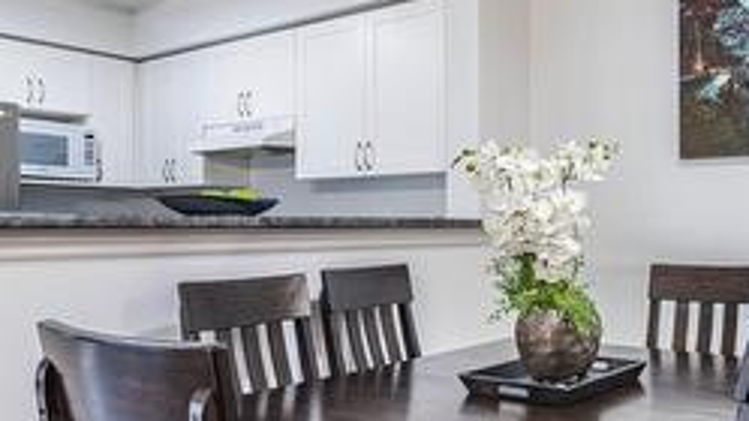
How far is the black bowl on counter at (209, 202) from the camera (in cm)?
237.7
